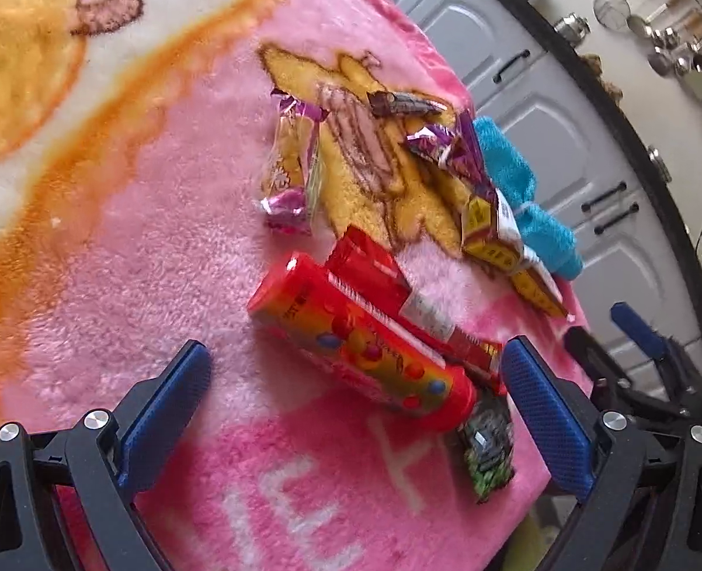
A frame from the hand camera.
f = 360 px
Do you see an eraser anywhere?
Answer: no
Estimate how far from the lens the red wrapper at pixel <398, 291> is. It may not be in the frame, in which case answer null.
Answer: about 15.1 cm
